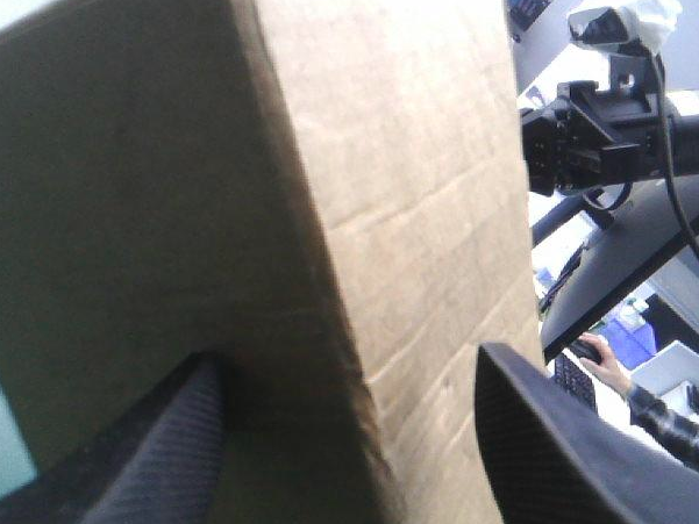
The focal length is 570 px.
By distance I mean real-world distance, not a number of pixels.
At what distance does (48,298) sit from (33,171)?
0.030m

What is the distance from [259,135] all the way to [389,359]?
0.054 m

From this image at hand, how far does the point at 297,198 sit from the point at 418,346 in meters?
0.052

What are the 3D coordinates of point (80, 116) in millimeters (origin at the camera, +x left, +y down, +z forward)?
(53, -29, 112)

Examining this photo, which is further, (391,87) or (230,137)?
(391,87)

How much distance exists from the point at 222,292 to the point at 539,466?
0.209 feet

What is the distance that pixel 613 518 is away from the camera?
64 mm

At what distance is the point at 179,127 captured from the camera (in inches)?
4.09

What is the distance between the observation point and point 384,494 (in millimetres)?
119

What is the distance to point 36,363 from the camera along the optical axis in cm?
14.4

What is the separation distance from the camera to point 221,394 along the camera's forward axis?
0.385 feet

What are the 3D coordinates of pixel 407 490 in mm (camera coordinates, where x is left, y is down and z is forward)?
(-12, 49, 127)

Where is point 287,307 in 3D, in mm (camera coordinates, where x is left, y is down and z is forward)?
(12, 9, 109)

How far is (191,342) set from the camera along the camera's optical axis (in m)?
0.121

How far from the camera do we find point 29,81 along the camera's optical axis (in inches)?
4.48

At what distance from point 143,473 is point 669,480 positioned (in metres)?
0.066

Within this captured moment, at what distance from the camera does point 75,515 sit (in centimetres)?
6.6

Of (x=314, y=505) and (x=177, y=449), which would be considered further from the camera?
(x=314, y=505)

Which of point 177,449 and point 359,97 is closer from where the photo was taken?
point 177,449

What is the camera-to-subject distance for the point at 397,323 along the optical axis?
0.126 meters

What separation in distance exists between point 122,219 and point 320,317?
4.6 cm
